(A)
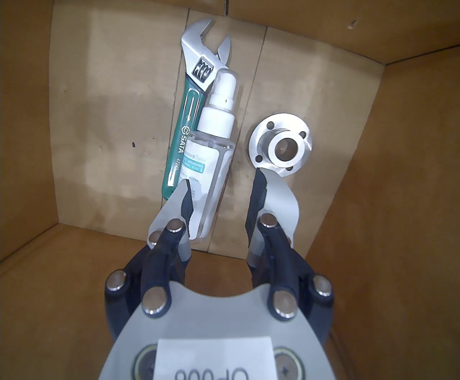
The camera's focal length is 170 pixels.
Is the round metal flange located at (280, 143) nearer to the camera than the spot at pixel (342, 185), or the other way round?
The round metal flange located at (280, 143).
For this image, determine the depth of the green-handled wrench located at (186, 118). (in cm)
About 14.5 centimeters.
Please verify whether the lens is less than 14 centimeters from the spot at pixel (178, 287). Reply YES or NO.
YES.
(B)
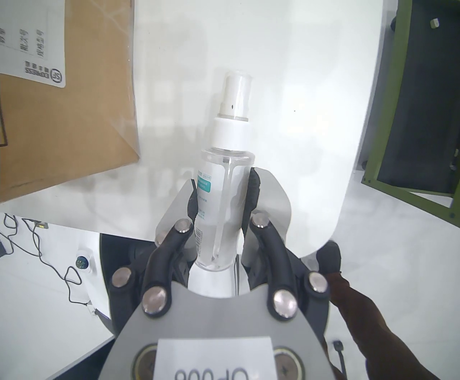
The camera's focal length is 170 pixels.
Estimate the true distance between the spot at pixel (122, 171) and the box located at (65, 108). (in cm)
About 9.4 centimeters.
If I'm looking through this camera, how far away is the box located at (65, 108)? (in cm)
About 9.4 centimeters.
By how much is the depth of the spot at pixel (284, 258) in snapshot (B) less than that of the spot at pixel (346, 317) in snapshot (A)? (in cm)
6.4 centimeters.
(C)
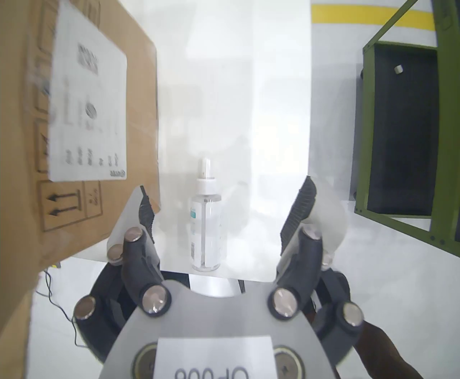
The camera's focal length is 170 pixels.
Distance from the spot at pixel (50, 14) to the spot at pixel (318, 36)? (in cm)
About 105.7 centimeters.
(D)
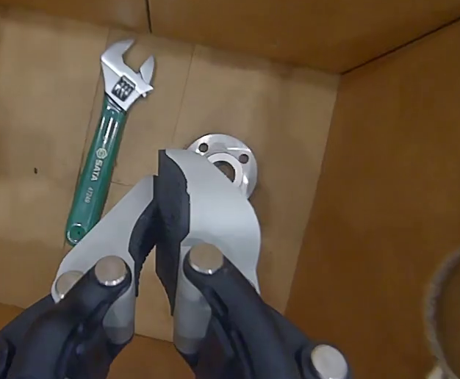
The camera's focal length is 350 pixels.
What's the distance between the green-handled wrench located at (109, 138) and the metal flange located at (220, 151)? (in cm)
About 8.1 centimeters.
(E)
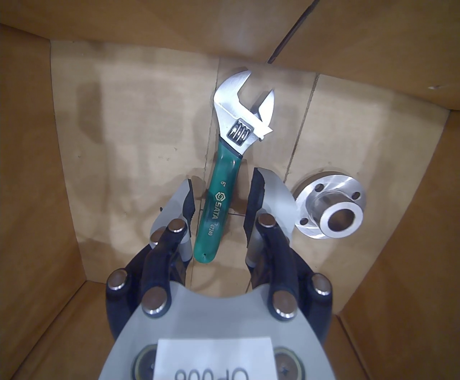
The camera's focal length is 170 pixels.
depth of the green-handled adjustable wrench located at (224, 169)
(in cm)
About 12.6 centimeters.
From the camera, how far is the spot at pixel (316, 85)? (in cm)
About 11.4 centimeters.
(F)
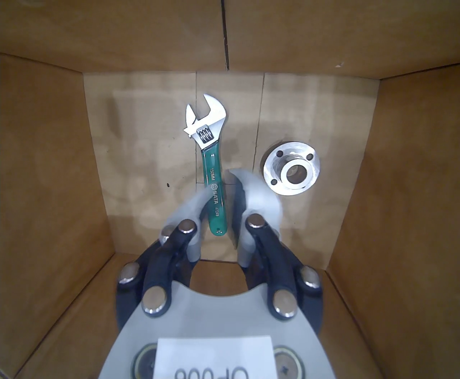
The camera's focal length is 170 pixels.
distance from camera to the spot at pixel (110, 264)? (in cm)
About 21.3 centimeters.
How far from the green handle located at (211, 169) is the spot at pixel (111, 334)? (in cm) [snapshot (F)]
About 17.8 centimeters.
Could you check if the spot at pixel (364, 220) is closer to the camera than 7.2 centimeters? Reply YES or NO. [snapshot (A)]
NO.
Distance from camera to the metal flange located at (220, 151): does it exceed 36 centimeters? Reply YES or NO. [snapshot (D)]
NO.
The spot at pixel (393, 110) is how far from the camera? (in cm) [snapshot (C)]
About 61.0 centimeters.
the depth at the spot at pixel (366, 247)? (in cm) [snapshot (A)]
About 13.0 centimeters.
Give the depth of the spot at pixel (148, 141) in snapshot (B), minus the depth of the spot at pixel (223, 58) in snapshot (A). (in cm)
3.1 centimeters.
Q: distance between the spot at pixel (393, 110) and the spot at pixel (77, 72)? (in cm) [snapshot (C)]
About 93.8 centimeters.
